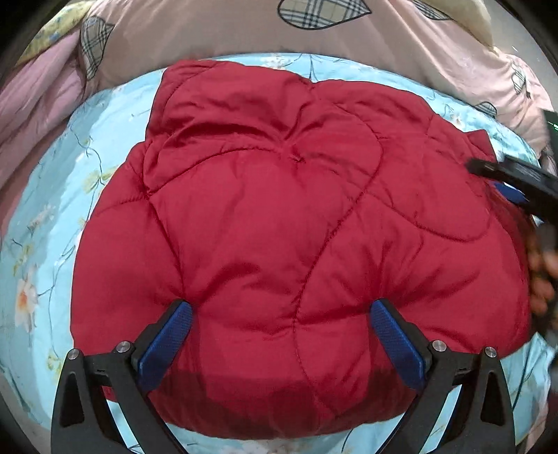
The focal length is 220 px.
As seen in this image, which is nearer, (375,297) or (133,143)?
(375,297)

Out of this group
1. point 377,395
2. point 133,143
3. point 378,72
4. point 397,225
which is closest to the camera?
point 377,395

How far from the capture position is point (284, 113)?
12.9 cm

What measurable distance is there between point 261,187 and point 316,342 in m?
0.083

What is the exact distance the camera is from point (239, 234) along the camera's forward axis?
0.103 meters

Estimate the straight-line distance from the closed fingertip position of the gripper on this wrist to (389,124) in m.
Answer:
0.147

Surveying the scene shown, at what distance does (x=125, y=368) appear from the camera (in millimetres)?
46

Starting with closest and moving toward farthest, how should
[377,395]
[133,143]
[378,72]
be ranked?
1. [377,395]
2. [133,143]
3. [378,72]

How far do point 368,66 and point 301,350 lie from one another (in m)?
0.475

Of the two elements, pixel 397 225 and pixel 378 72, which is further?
pixel 378 72

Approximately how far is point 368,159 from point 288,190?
56mm

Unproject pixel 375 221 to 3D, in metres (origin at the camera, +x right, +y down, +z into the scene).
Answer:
(0.051, -0.006, 0.108)

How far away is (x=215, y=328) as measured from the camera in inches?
3.83

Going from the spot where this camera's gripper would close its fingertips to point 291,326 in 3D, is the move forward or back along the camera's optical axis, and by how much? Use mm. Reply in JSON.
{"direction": "back", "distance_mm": 34}

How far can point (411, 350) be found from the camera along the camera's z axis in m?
0.061

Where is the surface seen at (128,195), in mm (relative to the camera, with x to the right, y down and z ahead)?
(-97, -24, 111)

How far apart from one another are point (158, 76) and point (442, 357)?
1.683 feet

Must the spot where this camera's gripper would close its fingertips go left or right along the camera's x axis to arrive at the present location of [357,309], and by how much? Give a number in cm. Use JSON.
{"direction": "right", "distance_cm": 3.9}

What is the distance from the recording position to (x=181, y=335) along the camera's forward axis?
8.6 cm

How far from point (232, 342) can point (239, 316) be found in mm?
14

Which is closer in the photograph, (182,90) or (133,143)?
(182,90)

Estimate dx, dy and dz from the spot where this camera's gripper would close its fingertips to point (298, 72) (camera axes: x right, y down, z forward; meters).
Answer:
(0.031, -0.311, 0.163)

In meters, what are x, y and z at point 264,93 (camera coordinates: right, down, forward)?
(-0.011, -0.096, 0.126)

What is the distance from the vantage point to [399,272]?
101mm

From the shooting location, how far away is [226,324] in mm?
98

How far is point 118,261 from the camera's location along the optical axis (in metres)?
0.093

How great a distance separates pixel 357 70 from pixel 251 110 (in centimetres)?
32.6
